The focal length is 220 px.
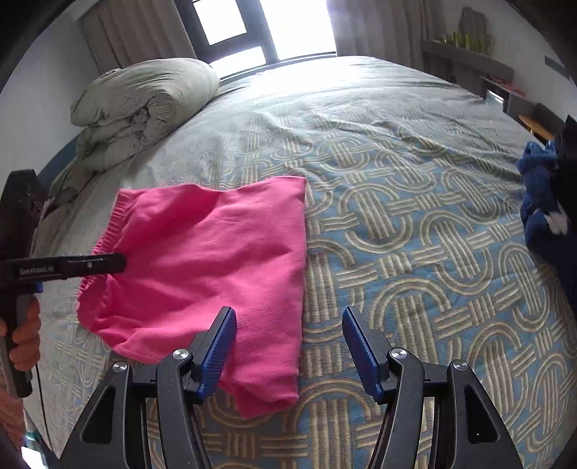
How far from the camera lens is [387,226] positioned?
178 mm

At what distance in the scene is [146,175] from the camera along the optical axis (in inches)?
16.27

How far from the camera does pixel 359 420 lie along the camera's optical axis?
10.1cm

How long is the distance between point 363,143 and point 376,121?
76mm

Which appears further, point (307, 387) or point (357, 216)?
point (357, 216)

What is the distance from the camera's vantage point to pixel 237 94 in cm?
65.5

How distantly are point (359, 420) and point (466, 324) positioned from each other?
9.6cm

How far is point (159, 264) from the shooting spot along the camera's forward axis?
0.181 m

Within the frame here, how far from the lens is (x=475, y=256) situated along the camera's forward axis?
5.36 inches

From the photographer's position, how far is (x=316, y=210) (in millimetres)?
211

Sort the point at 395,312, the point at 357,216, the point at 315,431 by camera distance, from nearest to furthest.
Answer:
1. the point at 315,431
2. the point at 395,312
3. the point at 357,216

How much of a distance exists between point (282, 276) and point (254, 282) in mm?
22

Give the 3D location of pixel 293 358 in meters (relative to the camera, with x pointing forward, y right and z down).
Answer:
(0.121, 0.002, 0.063)

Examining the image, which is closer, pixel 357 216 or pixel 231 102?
pixel 357 216

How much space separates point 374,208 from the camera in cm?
19.4

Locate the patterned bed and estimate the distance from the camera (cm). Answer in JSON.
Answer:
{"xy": [414, 224], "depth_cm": 17.2}

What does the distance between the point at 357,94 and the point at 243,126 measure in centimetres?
25.1

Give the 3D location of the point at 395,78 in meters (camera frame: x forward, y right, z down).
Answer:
(0.403, 0.277, -0.450)
